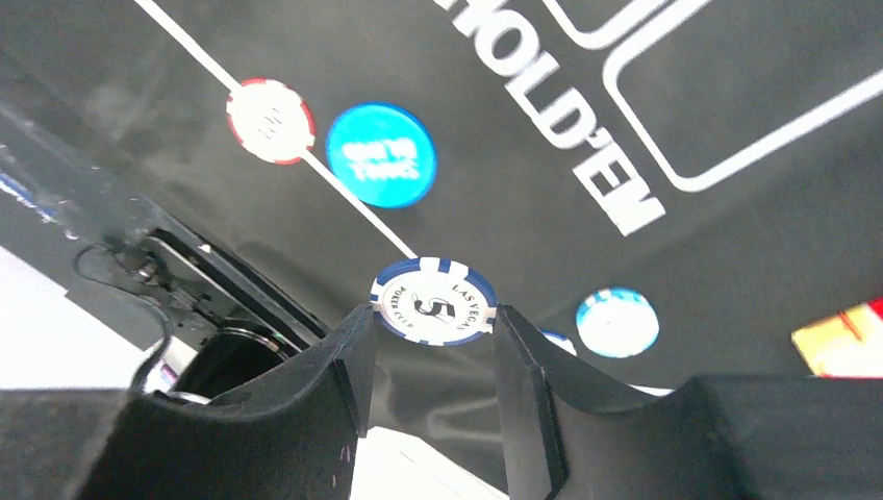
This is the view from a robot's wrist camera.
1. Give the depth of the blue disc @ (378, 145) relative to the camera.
20.8 centimetres
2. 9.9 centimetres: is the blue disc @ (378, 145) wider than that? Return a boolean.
False
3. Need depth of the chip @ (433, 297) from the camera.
13.5 centimetres
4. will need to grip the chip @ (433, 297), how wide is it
3.9 centimetres
